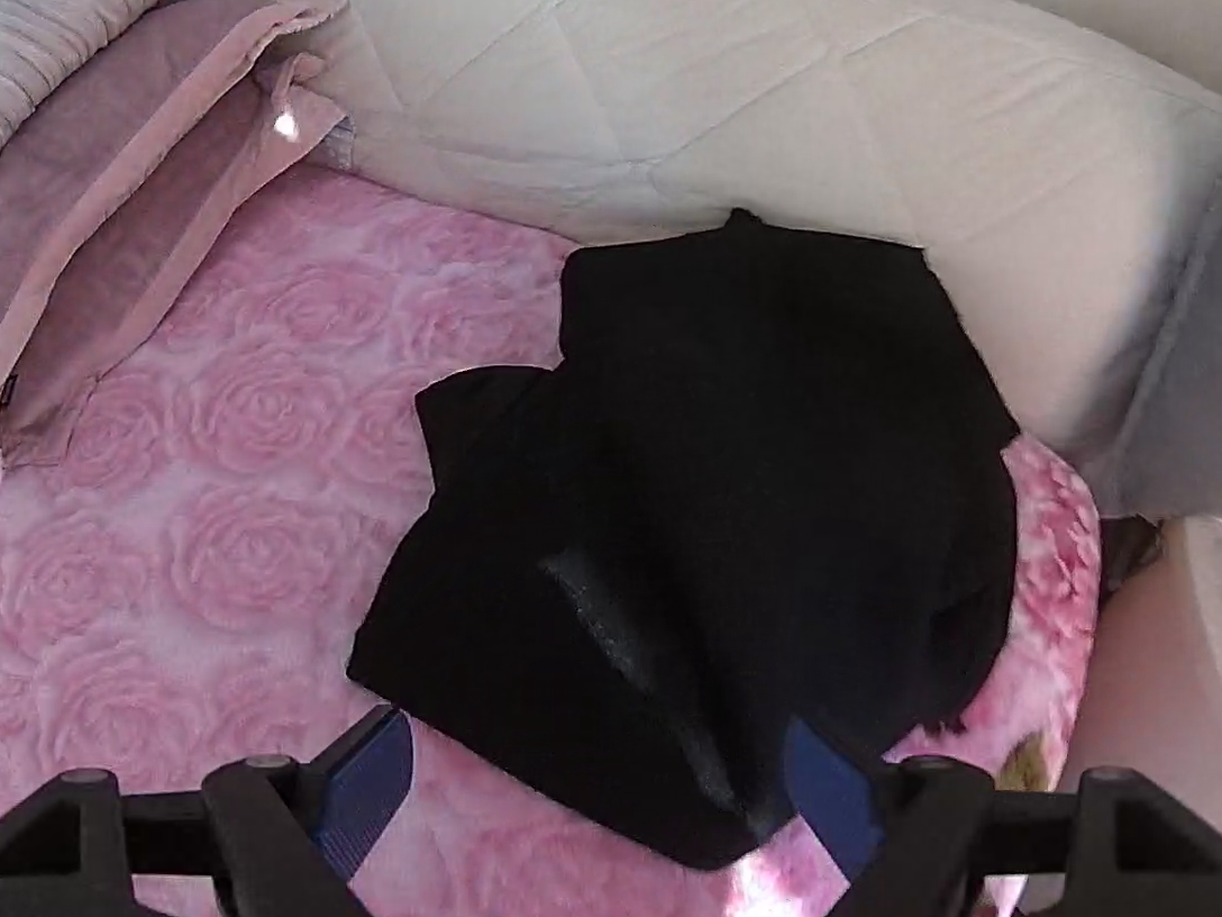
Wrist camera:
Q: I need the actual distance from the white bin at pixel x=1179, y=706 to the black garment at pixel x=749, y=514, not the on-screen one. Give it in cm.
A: 39 centimetres.
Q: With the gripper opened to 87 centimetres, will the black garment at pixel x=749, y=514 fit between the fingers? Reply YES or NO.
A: YES.
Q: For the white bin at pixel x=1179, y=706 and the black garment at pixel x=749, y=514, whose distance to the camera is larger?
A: The white bin.
